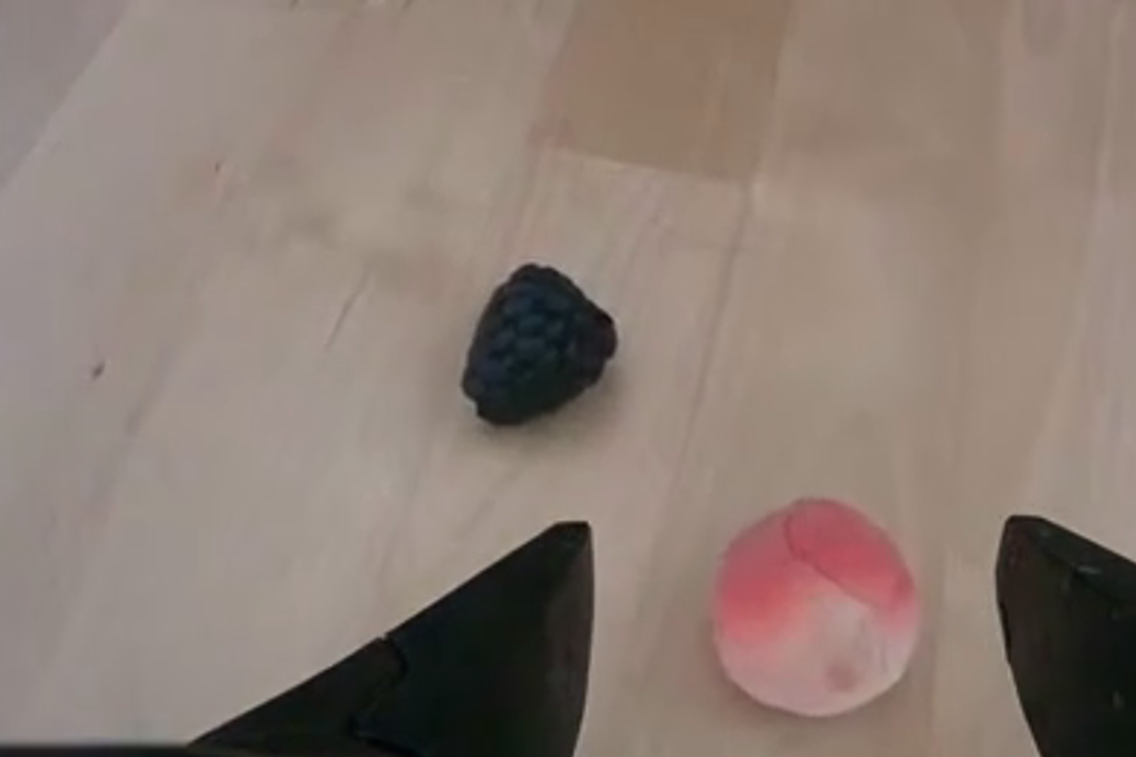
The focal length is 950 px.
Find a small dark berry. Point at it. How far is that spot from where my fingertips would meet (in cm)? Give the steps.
Where the fingertips would meet: pixel (777, 573), depth ≈ 11.0 cm
Small dark berry: pixel (537, 345), depth ≈ 15.0 cm
Forward = object depth - fingertip depth = 15.0 - 11.0 = 4.0 cm
Right of the fingertips ≈ -3.4 cm
Down from the fingertips ≈ -2.9 cm
Total distance = sqrt(forward^2 + right^2 + down^2) = sqrt(4.0^2 + (-3.4)^2 + (-2.9)^2) = 6.0 cm
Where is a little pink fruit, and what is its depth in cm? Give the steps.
Position in the image: (814, 607)
Edge pixels: (817, 499), (817, 714)
Span in pixels = 714 - 499 = 215 px
Real span ≈ 3.2 cm
Distance = focal length * real span / span in pixels = 950 * 3.2 / 215 = 14.1 cm
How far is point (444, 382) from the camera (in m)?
0.17
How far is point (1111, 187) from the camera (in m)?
0.19
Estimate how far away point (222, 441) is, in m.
0.16
